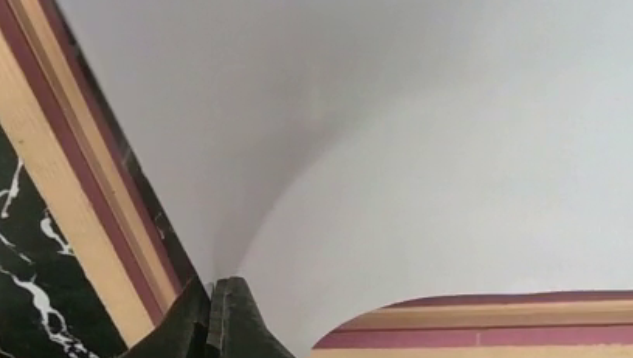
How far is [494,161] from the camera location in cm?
19.5

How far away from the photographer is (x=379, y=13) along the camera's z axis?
0.561 ft

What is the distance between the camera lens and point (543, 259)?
21.4cm

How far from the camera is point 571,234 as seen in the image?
0.207 meters

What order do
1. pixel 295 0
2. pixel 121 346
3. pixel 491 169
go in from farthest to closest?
pixel 121 346 > pixel 491 169 > pixel 295 0

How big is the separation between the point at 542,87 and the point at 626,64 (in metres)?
0.020

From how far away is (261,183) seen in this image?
20.8 cm

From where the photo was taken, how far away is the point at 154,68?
0.188 meters

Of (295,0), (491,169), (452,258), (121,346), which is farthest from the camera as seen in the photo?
(121,346)

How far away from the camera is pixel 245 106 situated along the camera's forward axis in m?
0.192

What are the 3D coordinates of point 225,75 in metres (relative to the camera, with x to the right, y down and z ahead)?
(-0.026, -0.029, 0.187)

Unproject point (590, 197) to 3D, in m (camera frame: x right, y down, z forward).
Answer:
(0.077, 0.006, 0.199)

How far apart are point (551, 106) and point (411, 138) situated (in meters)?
0.037

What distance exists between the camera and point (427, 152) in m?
0.196

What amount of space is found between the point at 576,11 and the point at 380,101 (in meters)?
0.052

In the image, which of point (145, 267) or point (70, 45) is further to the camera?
point (145, 267)

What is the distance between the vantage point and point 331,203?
0.691 ft

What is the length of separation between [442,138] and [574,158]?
36 mm

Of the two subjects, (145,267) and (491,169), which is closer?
(491,169)

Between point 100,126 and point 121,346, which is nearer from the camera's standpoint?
point 100,126

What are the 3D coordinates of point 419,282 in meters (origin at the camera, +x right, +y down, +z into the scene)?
(0.034, 0.035, 0.226)

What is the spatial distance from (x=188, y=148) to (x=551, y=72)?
0.337 ft

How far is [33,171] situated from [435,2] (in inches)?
4.80
